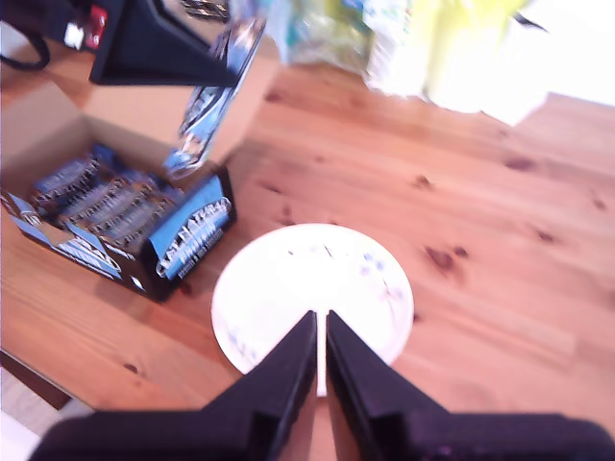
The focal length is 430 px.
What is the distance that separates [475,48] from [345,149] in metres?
0.230

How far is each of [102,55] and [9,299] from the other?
1.179ft

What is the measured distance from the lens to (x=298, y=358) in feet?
0.322

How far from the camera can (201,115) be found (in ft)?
0.997

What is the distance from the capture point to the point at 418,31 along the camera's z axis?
639 mm

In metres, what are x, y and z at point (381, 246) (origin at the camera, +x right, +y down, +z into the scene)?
(0.080, 0.016, 0.511)

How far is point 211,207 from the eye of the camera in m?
0.476

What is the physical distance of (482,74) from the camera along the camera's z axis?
2.133ft

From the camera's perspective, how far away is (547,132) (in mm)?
657

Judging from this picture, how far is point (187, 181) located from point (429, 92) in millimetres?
423

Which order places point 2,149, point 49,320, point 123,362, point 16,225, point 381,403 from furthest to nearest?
1. point 16,225
2. point 2,149
3. point 49,320
4. point 123,362
5. point 381,403

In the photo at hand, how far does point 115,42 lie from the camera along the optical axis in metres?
0.243

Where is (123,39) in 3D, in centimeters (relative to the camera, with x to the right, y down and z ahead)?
(-10.7, -10.9, 24.6)

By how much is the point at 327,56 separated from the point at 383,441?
0.785 metres

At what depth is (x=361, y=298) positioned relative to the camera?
17.76 inches

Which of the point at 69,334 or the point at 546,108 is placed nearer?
the point at 69,334

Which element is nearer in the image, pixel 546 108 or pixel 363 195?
pixel 363 195

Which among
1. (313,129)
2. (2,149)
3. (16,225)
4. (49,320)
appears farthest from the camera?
(313,129)

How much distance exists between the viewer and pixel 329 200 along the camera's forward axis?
22.30 inches

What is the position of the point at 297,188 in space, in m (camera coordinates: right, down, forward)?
(-0.022, -0.060, 0.582)

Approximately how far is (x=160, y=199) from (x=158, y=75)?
0.975 feet

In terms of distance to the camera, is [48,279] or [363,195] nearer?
[48,279]

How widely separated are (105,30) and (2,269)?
0.395 meters
